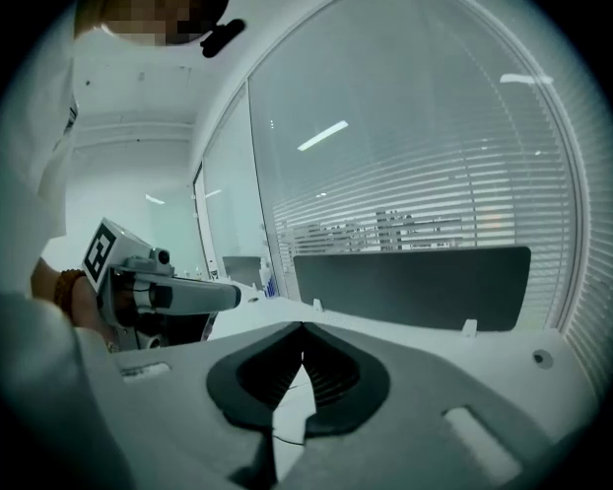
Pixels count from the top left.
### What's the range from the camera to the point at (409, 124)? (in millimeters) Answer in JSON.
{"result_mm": 326}

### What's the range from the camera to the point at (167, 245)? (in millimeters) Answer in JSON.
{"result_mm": 1701}

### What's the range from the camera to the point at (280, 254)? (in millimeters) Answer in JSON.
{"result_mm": 792}

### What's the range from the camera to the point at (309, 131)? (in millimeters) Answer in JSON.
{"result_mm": 548}

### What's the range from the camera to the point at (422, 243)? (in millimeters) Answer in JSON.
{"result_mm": 379}

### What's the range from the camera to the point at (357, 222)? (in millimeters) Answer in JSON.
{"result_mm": 503}

